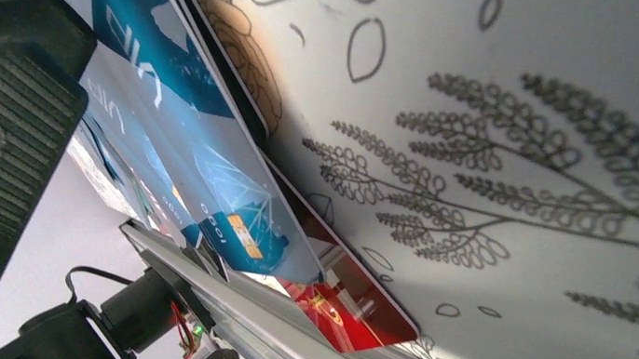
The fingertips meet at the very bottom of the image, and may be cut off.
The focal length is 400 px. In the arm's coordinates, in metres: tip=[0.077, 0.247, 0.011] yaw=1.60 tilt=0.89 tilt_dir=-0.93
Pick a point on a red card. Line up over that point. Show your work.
Red card: pixel (355, 312)
Going straight down, the gripper lands at: (354, 340)
Error right in the picture ≈ -0.001 m
Error up in the picture ≈ 0.014 m
Picture right, in the arm's axes = (cos(yaw), sin(yaw)) = (cos(1.60), sin(1.60)) = (-0.029, 1.000)
Picture up, in the arm's axes = (-sin(yaw), cos(yaw)) = (-1.000, -0.029)
Move = error right × picture right + error up × picture up = -0.001 × (-0.029, 1.000) + 0.014 × (-1.000, -0.029) = (-0.014, -0.001) m
Target = tip + move = (0.077, 0.247) + (-0.014, -0.001) = (0.063, 0.246) m
Distance to move = √((-0.014)² + (-0.001)²) = 0.014 m
Lined up before moving (within 0.02 m)? 0.014 < 0.02, so yes
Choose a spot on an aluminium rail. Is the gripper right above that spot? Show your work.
Aluminium rail: pixel (313, 358)
Going straight down, the gripper lands at: (354, 340)
Error right in the picture ≈ -0.019 m
Error up in the picture ≈ -0.050 m
Picture right, in the arm's axes = (cos(yaw), sin(yaw)) = (cos(1.60), sin(1.60)) = (-0.029, 1.000)
Picture up, in the arm's axes = (-sin(yaw), cos(yaw)) = (-1.000, -0.029)
Move = error right × picture right + error up × picture up = -0.019 × (-0.029, 1.000) + (-0.050) × (-1.000, -0.029) = (0.051, -0.018) m
Target = tip + move = (0.077, 0.247) + (0.051, -0.018) = (0.128, 0.229) m
Distance to move = √(0.051² + (-0.018)²) = 0.054 m
Lined up (within 0.02 m)? 0.054 ≥ 0.02, so no
